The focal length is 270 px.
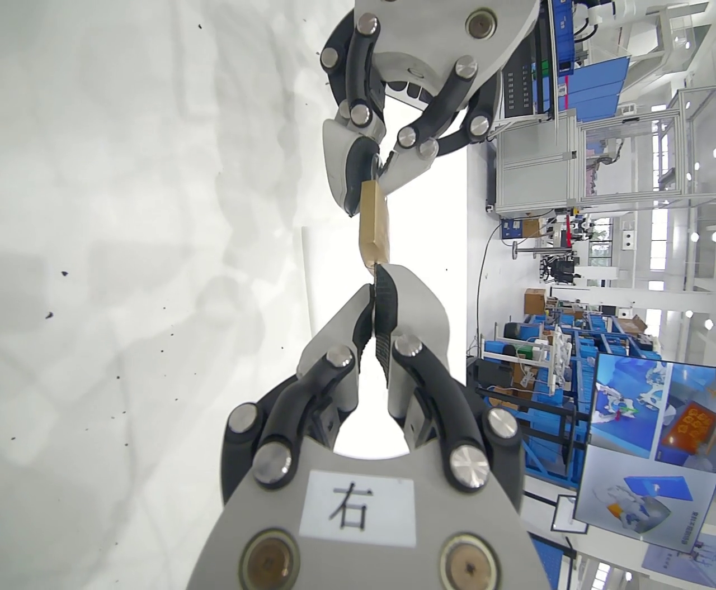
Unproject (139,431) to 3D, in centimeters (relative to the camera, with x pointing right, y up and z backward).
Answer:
(-12.7, -8.7, -14.5)

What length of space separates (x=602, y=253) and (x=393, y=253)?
21.920 feet

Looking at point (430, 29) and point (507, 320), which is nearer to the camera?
point (430, 29)

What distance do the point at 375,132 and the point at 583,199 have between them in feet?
9.78

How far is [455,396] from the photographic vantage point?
0.07 meters

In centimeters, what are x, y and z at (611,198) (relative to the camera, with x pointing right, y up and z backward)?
(215.4, 70.0, -215.3)

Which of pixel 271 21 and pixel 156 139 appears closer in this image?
pixel 156 139

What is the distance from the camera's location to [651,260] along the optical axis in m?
4.46

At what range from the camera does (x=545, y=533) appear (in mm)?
2132

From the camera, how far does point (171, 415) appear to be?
157mm

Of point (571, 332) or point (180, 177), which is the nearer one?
point (180, 177)

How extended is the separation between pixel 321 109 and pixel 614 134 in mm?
3179

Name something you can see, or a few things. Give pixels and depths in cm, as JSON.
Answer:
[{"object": "lock", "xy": [374, 224], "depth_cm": 12.5}]

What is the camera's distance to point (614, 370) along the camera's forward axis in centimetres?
158.9

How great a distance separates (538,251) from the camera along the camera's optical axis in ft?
12.09

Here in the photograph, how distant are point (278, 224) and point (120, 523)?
0.21m

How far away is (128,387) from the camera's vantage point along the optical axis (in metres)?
0.14

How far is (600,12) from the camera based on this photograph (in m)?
2.13
